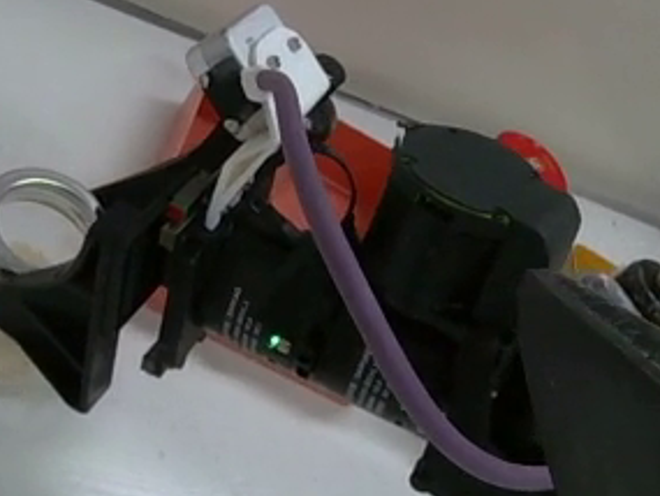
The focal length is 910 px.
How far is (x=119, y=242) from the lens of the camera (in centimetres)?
31.8

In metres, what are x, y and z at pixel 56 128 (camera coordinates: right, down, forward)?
(-0.183, -0.080, 0.593)

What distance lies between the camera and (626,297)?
0.679 metres

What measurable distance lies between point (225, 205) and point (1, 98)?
30.7cm

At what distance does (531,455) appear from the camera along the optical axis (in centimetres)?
31.7

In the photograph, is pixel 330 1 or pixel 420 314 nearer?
pixel 420 314

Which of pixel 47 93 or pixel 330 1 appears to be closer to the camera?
pixel 47 93

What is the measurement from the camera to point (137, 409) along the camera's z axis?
516 mm

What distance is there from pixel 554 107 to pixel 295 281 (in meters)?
0.591

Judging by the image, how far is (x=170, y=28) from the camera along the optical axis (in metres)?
0.726

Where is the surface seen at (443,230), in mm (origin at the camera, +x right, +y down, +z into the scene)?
(38, -6, 309)

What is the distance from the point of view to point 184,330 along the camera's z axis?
1.204ft

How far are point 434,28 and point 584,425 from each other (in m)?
0.689

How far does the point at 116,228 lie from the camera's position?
0.319 meters

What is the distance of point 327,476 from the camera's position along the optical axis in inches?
22.33

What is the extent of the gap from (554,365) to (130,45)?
0.598 metres

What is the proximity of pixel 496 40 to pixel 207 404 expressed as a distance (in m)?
0.434

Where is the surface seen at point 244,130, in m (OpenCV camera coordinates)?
(-0.032, -0.043, 0.332)

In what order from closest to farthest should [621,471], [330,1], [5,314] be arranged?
[621,471] → [5,314] → [330,1]

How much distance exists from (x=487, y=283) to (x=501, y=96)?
0.571 metres

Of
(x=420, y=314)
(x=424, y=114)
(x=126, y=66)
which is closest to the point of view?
(x=420, y=314)

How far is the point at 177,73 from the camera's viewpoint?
0.692 meters

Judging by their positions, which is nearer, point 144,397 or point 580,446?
point 580,446
